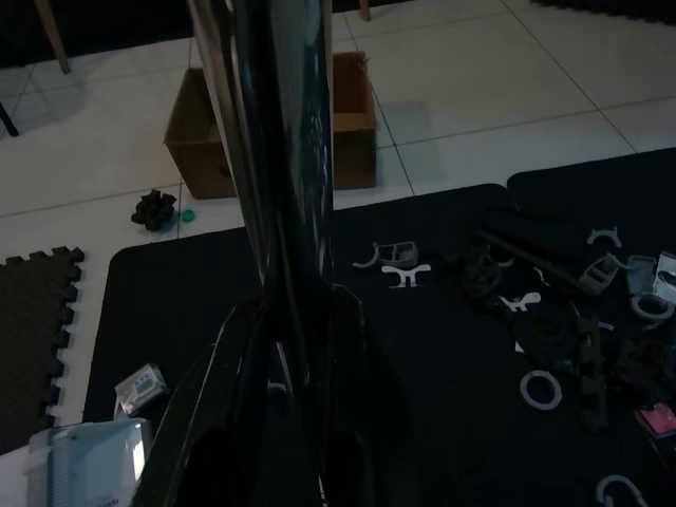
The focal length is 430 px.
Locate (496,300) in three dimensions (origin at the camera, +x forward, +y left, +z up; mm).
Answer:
(797, -296, -90)

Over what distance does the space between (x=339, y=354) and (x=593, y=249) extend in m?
0.95

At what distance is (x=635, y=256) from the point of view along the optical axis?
2.790ft

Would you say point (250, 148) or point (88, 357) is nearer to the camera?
point (250, 148)

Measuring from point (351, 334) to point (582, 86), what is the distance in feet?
4.56

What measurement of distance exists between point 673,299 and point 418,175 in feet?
1.86

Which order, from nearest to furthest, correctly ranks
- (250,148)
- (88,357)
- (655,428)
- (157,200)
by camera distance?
(250,148) < (655,428) < (88,357) < (157,200)

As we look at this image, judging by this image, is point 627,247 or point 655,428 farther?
point 627,247

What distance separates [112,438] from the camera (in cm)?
72.3

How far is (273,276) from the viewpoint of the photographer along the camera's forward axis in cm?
8.4

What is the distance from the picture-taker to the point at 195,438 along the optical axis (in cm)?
6.3

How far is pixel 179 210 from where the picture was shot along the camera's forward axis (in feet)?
3.42

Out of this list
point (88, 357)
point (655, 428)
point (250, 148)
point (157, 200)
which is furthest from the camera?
point (157, 200)

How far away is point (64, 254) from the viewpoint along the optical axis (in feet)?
3.20

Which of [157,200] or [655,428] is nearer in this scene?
[655,428]

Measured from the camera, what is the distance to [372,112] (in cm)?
90.6

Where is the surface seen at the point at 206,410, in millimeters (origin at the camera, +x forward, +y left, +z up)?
(66, 20, -24)

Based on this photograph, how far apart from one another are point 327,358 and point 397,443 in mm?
18

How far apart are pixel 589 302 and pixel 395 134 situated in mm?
615

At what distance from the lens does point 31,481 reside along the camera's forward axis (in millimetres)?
635

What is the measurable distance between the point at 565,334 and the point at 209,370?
829mm

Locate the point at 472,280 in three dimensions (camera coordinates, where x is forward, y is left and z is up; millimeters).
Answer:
(799, -250, -53)

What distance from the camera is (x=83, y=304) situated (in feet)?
2.99
